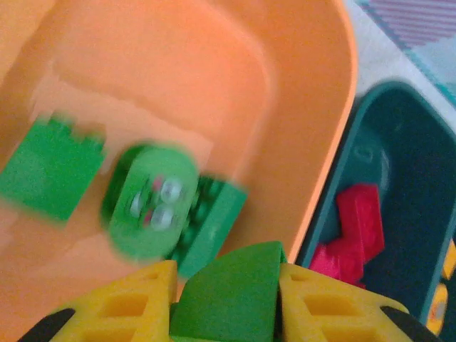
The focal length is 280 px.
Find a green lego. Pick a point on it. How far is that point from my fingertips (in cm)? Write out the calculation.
Where the fingertips would meet: at (226, 277), depth ≈ 9.3 cm
Green lego: at (54, 164), depth ≈ 12.1 cm
Ahead = object depth - fingertip depth = 12.1 - 9.3 = 2.8 cm
Right of the fingertips ≈ -7.5 cm
Down from the fingertips ≈ -3.9 cm
Total distance = √(ahead² + right² + down²) = √(2.8² + (-7.5)² + (-3.9)²) = 8.9 cm
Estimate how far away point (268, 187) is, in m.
0.186
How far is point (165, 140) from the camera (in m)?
0.177
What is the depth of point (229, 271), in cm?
8.3
